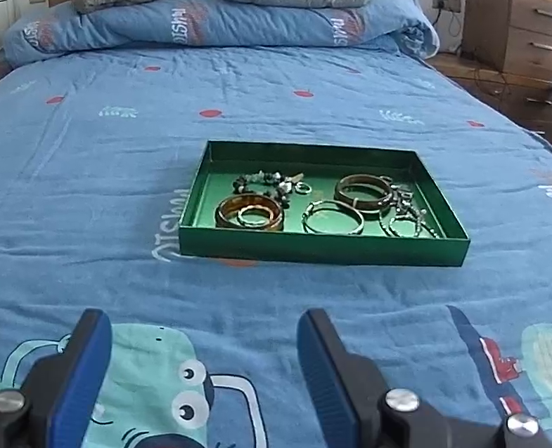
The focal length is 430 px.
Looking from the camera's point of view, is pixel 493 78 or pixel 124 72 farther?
pixel 493 78

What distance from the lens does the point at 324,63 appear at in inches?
48.32

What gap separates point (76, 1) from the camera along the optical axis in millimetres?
1223

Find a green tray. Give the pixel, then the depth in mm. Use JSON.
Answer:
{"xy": [319, 248], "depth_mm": 421}

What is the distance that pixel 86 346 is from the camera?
9.4 centimetres

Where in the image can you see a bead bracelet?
(268, 180)

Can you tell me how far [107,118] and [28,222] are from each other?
35.2 centimetres

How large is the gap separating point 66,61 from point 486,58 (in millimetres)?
1821

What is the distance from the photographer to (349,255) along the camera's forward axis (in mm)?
425

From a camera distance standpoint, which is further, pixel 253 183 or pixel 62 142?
pixel 62 142

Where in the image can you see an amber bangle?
[249,212]

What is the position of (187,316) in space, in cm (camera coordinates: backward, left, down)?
(-36.4, 7.5, 8.1)

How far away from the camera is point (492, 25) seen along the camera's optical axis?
66.70 inches

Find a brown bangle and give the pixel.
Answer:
[361, 191]

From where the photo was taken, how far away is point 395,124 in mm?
809

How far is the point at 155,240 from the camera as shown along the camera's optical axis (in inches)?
17.39

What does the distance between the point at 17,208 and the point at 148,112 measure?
367 millimetres

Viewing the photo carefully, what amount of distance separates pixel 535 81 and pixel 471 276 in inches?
70.57

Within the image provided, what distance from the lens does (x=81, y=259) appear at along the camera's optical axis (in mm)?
408

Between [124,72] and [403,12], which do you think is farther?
[403,12]

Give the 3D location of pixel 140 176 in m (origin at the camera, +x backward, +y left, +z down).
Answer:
(-0.563, 0.183, -0.064)
